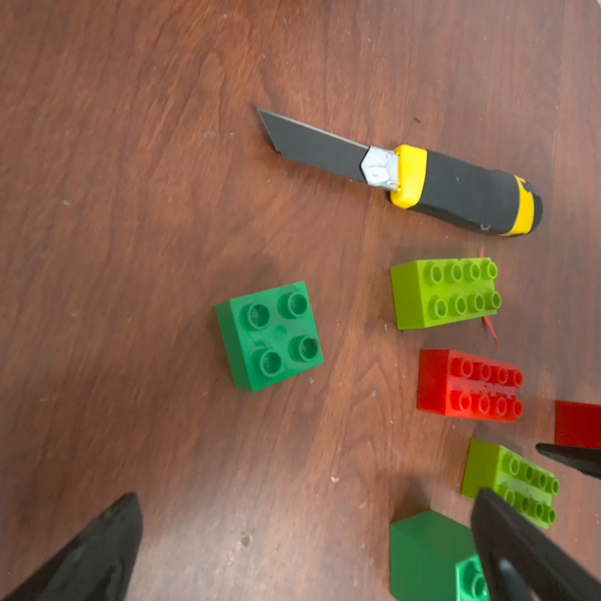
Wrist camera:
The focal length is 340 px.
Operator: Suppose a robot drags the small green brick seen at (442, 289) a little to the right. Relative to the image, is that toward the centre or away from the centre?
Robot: Away from the centre.
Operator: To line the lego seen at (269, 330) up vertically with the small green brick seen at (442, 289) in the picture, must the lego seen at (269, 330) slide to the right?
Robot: Yes.
